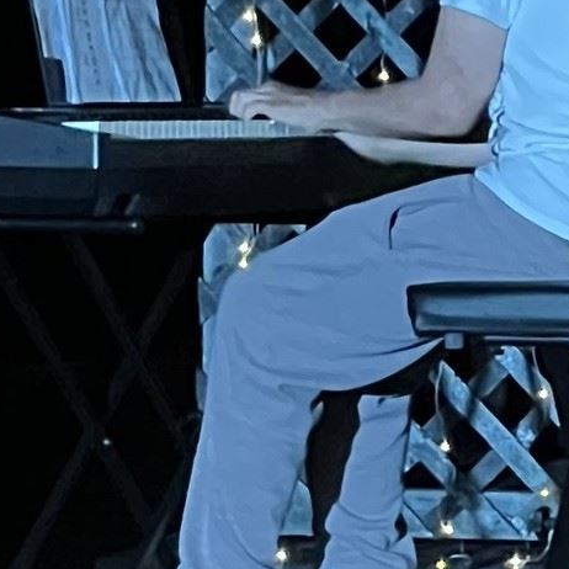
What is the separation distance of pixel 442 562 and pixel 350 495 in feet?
5.23

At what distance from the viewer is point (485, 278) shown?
18.9 ft

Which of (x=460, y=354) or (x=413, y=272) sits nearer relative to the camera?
(x=413, y=272)

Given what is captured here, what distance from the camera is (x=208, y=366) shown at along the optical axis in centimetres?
671

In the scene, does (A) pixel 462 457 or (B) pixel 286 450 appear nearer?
(B) pixel 286 450

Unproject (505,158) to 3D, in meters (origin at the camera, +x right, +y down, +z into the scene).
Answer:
(0.24, -0.14, 5.79)

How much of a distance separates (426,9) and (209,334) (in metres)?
0.66

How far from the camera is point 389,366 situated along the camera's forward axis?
19.1ft

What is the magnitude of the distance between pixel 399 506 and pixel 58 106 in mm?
610

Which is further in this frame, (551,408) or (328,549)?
(551,408)

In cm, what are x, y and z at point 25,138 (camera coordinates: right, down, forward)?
(-28, -16, 569)

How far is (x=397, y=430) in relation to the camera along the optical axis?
20.1ft

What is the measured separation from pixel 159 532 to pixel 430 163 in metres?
0.54

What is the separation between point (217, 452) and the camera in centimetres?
577

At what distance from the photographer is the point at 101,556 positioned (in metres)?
7.86

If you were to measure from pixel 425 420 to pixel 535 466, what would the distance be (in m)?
0.21

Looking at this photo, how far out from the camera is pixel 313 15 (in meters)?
7.94

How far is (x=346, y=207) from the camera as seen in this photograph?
5976 mm

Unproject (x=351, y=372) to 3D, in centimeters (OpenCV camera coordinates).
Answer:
(7, 10, 579)

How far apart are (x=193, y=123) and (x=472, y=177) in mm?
312

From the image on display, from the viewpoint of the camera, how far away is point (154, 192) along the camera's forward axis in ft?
18.9
